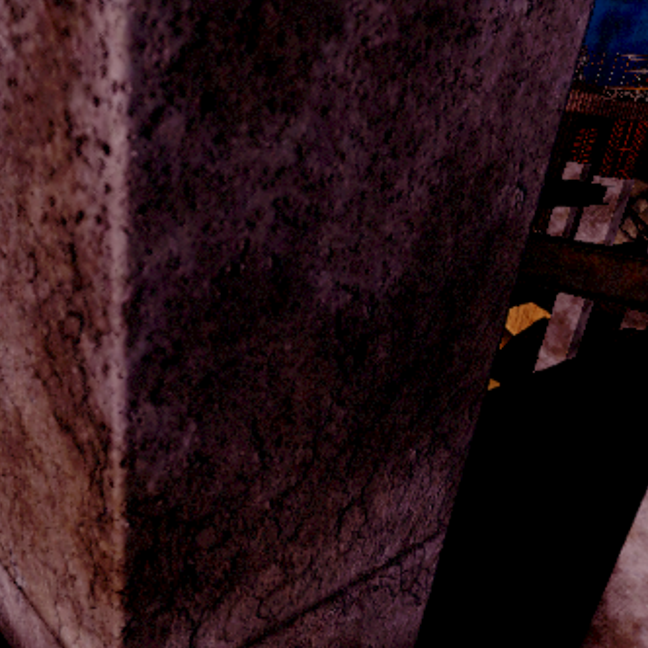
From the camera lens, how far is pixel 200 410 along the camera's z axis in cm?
52

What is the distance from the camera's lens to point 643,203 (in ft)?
122

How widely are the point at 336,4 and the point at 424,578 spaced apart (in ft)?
2.69

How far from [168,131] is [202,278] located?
4.3 inches

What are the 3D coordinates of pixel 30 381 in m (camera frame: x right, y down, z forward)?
(-0.29, 0.06, 0.57)

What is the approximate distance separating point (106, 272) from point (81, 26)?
155mm

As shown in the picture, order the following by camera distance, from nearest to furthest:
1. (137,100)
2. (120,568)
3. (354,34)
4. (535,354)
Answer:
(137,100), (120,568), (354,34), (535,354)

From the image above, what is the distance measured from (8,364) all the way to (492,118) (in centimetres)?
56

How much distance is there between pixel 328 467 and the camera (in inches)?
27.4

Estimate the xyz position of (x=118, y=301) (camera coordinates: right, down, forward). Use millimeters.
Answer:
(-147, -15, 434)

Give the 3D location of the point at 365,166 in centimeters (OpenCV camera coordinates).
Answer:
(3, -13, 60)

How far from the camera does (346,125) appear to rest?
56 centimetres

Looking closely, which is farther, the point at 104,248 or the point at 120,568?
the point at 120,568

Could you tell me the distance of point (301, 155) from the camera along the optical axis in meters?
0.53

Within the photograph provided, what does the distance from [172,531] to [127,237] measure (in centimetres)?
27

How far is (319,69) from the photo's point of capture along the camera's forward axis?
0.52m

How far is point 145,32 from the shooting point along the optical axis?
403 millimetres

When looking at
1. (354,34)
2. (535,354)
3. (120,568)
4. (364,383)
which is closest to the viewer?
(120,568)

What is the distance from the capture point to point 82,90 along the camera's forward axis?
0.43m

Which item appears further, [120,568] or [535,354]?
[535,354]

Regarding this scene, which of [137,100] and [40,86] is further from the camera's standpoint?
[40,86]

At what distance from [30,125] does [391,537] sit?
26.5 inches

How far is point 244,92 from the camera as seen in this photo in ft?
1.55
